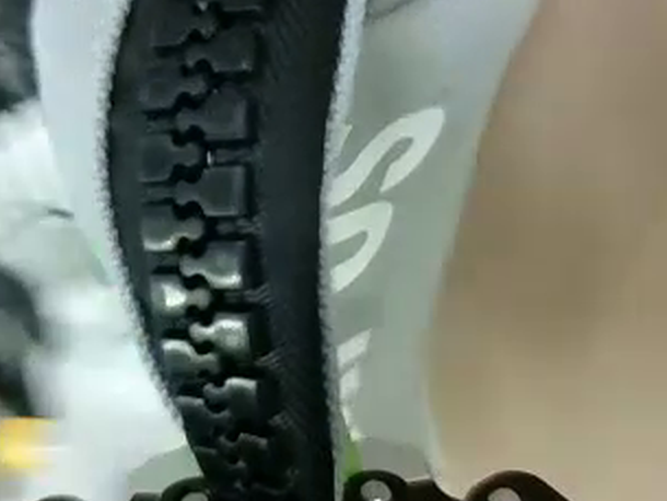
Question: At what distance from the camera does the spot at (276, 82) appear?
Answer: 8.3 cm

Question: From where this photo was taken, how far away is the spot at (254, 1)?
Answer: 8.3 cm

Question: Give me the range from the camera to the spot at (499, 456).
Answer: 26.7 cm

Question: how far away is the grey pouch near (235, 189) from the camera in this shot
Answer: 8.5 cm

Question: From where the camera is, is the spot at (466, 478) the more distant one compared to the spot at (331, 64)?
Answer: yep

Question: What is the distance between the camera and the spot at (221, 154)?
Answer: 8.4 cm

